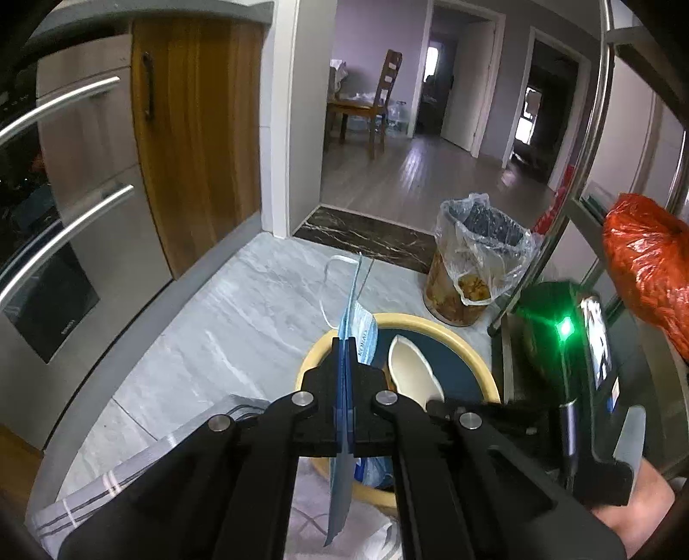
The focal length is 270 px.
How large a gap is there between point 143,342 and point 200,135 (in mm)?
537

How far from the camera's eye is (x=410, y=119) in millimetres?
2633

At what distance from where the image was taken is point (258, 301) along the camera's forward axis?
71.8 centimetres

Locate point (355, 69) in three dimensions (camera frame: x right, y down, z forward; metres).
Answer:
(0.179, -2.555, 2.421)

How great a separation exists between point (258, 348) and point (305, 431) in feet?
1.914

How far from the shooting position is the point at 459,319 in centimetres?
68.5

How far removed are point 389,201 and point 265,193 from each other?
0.676 metres

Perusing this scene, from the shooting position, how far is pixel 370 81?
248.5 cm

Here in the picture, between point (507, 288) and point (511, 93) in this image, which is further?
point (511, 93)

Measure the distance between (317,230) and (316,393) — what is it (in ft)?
3.147

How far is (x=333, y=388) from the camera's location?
0.088 metres

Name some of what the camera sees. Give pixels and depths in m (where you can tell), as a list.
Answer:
- orange bag [646, 267]
- grey rug [129, 470]
- wooden cabinet [198, 129]: 0.490 m
- clear bag [474, 263]
- blue face mask [350, 302]
- cup [411, 371]: 0.215 m

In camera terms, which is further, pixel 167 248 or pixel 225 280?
pixel 225 280

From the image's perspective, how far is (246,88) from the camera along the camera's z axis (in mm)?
570

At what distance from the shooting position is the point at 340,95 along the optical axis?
8.485 ft

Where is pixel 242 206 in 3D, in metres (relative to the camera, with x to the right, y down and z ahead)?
(-0.318, -0.245, 0.798)

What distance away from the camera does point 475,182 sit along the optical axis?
6.161ft
